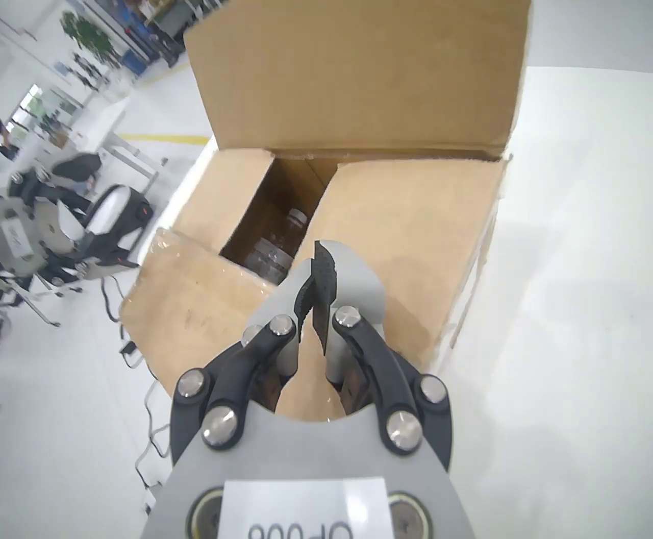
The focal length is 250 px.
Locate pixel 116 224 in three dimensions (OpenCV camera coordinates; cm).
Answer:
(-150.8, -27.8, 182.0)

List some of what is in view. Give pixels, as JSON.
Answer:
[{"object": "box", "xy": [408, 214]}, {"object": "clear bottle", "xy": [279, 246]}]

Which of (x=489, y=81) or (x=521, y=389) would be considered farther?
(x=521, y=389)

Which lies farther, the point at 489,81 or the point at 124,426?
the point at 124,426

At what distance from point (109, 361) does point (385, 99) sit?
221.9 cm

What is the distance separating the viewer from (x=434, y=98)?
5.41 inches

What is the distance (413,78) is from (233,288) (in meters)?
0.189

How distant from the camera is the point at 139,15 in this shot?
137.68 inches

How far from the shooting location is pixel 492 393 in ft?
0.705

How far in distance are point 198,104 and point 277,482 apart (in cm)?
321.0

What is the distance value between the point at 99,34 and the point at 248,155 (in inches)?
244.68

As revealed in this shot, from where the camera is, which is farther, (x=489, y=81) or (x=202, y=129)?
(x=202, y=129)

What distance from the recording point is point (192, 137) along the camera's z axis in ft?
7.379

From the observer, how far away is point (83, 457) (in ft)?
4.674

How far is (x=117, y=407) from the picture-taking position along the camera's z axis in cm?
142.3

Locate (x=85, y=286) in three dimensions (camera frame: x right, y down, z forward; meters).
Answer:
(-2.172, 0.233, 2.240)

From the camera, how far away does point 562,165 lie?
245 mm

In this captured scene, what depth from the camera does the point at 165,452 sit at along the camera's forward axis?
1.139 m
